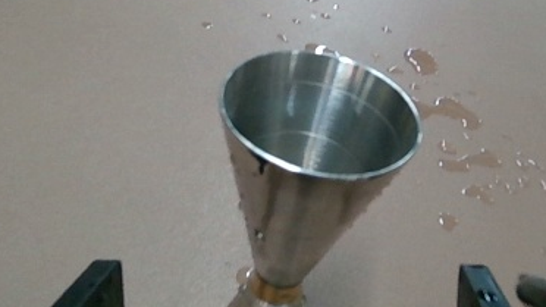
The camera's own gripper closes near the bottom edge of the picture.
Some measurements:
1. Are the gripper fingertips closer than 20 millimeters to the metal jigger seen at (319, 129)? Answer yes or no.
no
